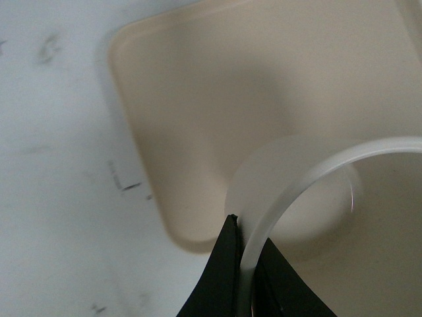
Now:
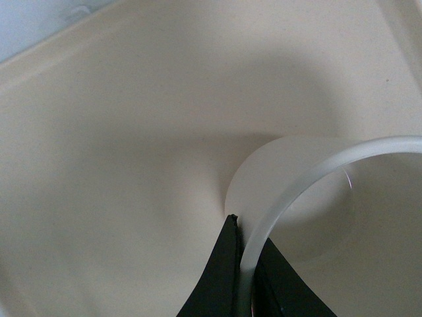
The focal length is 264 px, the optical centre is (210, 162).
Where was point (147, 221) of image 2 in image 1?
[228, 128]
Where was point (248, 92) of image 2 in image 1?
[302, 57]
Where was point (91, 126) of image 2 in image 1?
[200, 63]
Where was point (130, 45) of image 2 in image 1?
[231, 19]
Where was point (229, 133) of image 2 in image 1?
[287, 80]
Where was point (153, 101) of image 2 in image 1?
[241, 54]
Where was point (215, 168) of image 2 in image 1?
[276, 100]
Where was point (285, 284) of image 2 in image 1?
on the gripper
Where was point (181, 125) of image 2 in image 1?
[257, 71]
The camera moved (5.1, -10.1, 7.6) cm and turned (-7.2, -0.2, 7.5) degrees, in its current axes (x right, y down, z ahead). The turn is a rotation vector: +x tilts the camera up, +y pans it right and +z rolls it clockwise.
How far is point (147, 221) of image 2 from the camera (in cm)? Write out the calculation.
Match in image 1: (228, 128)
Lens distortion: small
Without the rotation = (228, 128) rotated by (7.2, 0.2, -7.5) degrees = (222, 91)
Shift in y = 91 − 221 = -130 px
Pixels from centre = 91 − 162 = -71 px
Depth = (focal length × move down − pixels from centre × move ahead) ÷ shift = (264 × (-10.1) − (-71) × 7.6) ÷ (-130) = (-2666.4 − (-539.6)) ÷ (-130) = -2126.8 ÷ (-130) = 16.4 cm
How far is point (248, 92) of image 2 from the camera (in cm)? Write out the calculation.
Match in image 1: (302, 57)
Lens distortion: small
Without the rotation = (302, 57) rotated by (7.2, 0.2, -7.5) degrees = (291, 4)
Shift in y = 4 − 92 = -88 px
Pixels from centre = 4 − 162 = -158 px
Depth = (focal length × move down − pixels from centre × move ahead) ÷ shift = (264 × (-10.1) − (-158) × 7.6) ÷ (-88) = (-2666.4 − (-1200.8)) ÷ (-88) = -1465.6 ÷ (-88) = 16.7 cm
